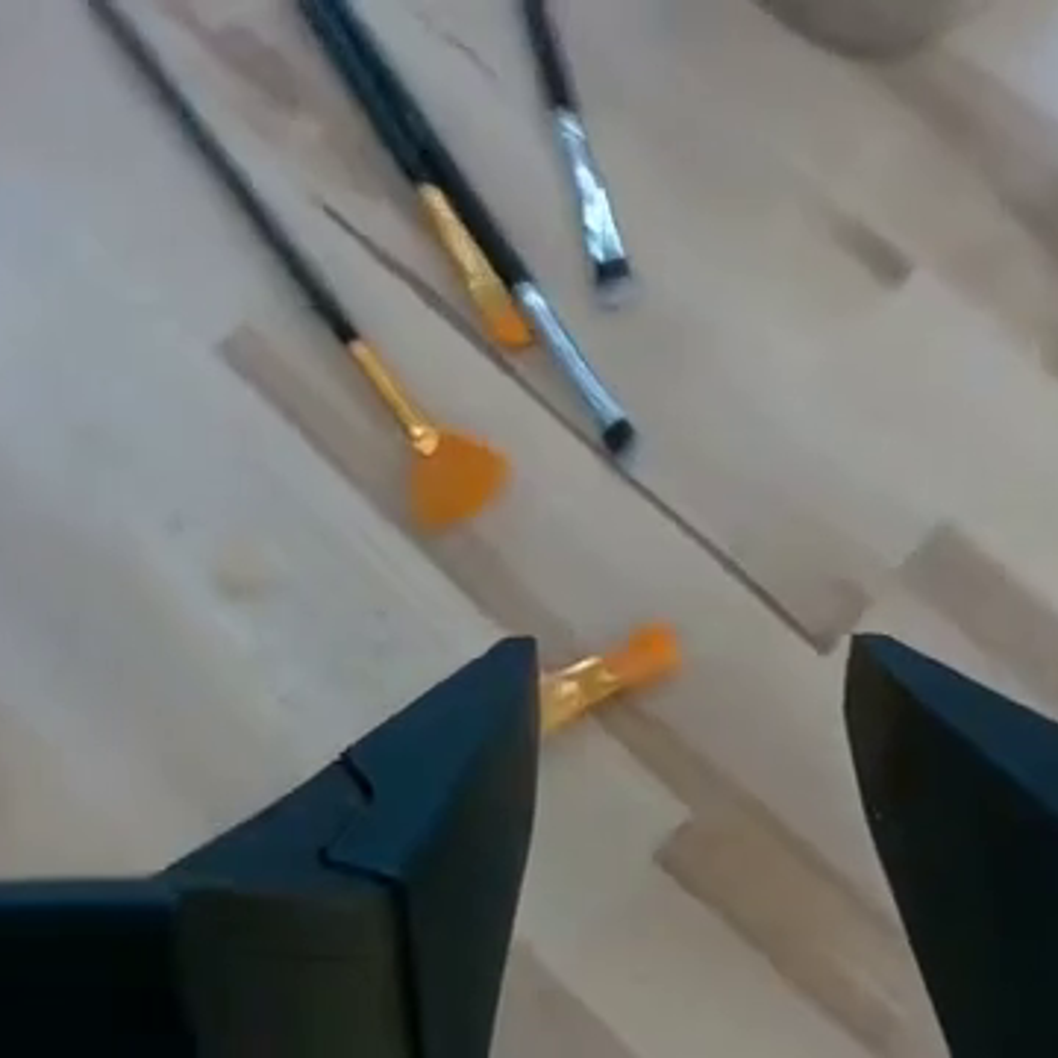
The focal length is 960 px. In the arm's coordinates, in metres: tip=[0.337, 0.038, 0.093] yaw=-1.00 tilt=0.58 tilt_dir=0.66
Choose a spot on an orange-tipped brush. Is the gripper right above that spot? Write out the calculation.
Orange-tipped brush: at (574, 689)
Going straight down, the gripper lands at: (703, 709)
Error right in the image ~ -0.028 m
Error up in the image ~ 0.005 m
Image right, in the arm's axes = (cos(yaw), sin(yaw)) = (cos(-1.00), sin(-1.00)) = (0.540, -0.841)
Image up, in the arm's axes = (-sin(yaw), cos(yaw)) = (0.841, 0.540)
Move = error right * image right + error up * image up = -0.028 * (0.540, -0.841) + 0.005 * (0.841, 0.540) = (-0.011, 0.026) m
Target = tip + move = (0.337, 0.038) + (-0.011, 0.026) = (0.326, 0.064) m
Length of the move = sqrt((-0.011)**2 + 0.026**2) = 0.028 m
Lined up (within 0.02 m)? 0.028 >= 0.02, so no
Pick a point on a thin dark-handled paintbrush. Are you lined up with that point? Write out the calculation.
Thin dark-handled paintbrush: at (606, 251)
Going straight down, the gripper lands at: (703, 709)
Error right in the image ~ -0.021 m
Error up in the image ~ 0.108 m
Image right, in the arm's axes = (cos(yaw), sin(yaw)) = (cos(-1.00), sin(-1.00)) = (0.540, -0.841)
Image up, in the arm's axes = (-sin(yaw), cos(yaw)) = (0.841, 0.540)
Move = error right * image right + error up * image up = -0.021 * (0.540, -0.841) + 0.108 * (0.841, 0.540) = (0.079, 0.076) m
Target = tip + move = (0.337, 0.038) + (0.079, 0.076) = (0.416, 0.114) m
Length of the move = sqrt(0.079**2 + 0.076**2) = 0.110 m
Lined up (within 0.02 m)? 0.110 >= 0.02, so no
